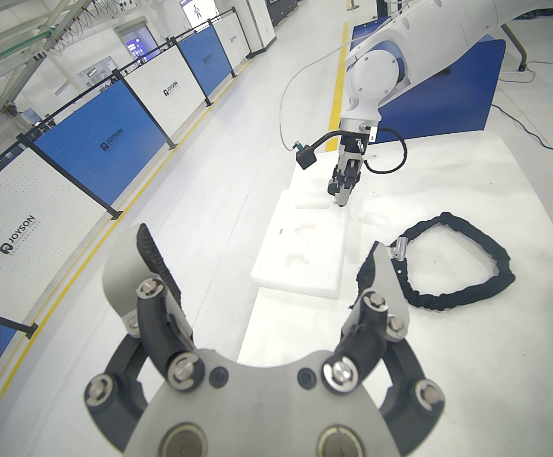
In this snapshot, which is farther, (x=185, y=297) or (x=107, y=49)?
(x=107, y=49)

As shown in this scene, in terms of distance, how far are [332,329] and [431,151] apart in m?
0.58

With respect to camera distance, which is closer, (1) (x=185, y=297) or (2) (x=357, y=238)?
(2) (x=357, y=238)

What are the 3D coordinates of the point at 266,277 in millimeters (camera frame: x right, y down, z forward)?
(3, 105, 481)

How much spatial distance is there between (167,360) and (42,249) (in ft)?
10.67

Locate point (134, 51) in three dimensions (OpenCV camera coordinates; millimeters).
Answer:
(-2511, -3465, 3684)

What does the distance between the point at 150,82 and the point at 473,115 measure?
396.0 cm

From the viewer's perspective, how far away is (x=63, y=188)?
7.592 feet

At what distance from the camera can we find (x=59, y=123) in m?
2.23

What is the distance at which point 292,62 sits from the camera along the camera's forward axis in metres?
3.72

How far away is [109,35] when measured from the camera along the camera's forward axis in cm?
329.9

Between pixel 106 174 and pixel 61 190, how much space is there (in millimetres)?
568

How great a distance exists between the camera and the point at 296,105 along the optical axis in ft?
8.53

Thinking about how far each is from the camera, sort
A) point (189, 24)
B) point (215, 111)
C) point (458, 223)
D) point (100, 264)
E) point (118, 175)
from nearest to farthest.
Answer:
point (458, 223), point (100, 264), point (118, 175), point (215, 111), point (189, 24)

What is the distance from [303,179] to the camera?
2.342 ft

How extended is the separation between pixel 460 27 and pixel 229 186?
1.89 m

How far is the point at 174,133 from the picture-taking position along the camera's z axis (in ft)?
11.55

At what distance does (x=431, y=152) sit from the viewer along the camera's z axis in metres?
0.58

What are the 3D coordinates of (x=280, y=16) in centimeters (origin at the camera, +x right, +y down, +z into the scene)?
(45.2, -635.7, 571.5)

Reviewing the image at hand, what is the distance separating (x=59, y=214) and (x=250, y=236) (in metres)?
2.46

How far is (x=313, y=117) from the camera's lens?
7.397 feet

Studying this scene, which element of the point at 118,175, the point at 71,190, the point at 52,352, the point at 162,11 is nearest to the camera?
the point at 52,352

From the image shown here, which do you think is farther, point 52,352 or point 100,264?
point 100,264
